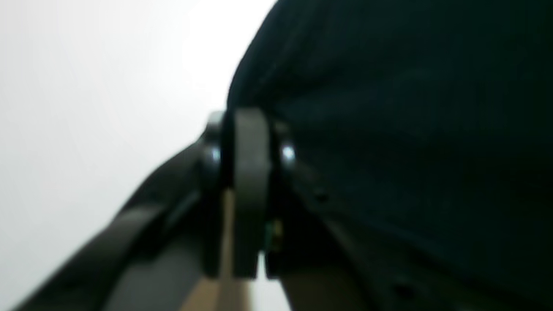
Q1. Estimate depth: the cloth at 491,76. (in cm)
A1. Around 16.8 cm

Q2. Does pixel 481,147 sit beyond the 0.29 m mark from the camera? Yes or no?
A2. No

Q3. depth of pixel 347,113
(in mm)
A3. Around 151 mm

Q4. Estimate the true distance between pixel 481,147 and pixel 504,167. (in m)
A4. Around 0.011 m

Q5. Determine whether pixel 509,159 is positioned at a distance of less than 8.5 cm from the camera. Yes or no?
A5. No

